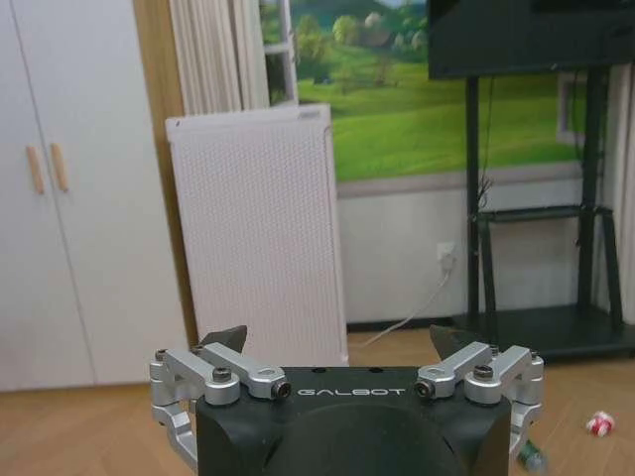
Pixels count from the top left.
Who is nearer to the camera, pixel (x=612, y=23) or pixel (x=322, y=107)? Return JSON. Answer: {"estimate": "pixel (x=322, y=107)"}
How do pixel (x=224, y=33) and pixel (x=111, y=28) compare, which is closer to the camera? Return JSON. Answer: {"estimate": "pixel (x=111, y=28)"}
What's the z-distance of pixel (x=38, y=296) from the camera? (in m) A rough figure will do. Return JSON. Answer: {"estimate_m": 1.5}
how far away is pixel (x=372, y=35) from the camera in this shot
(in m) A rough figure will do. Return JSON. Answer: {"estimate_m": 1.7}
